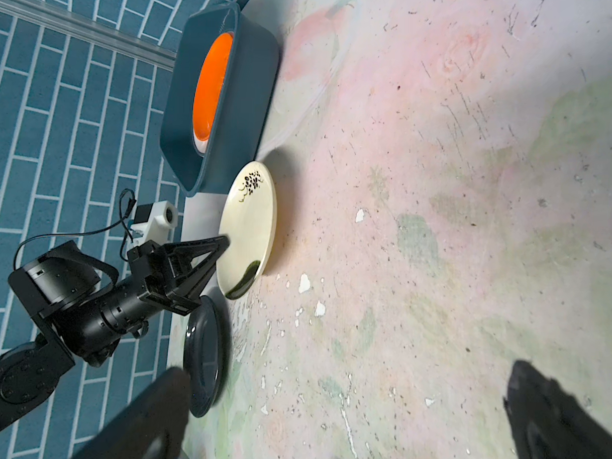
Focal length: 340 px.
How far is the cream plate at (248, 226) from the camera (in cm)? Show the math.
Real size ≈ 15.8 cm
Edges: (236, 298), (258, 162)
Size in pixels = sqrt((258 - 236)^2 + (298 - 162)^2) = 138 px
Distance = focal length * real size / size in pixels = 340 * 15.8 / 138 = 38.9 cm
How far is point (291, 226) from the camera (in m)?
0.380
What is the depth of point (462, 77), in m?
0.238
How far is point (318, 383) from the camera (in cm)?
30.6
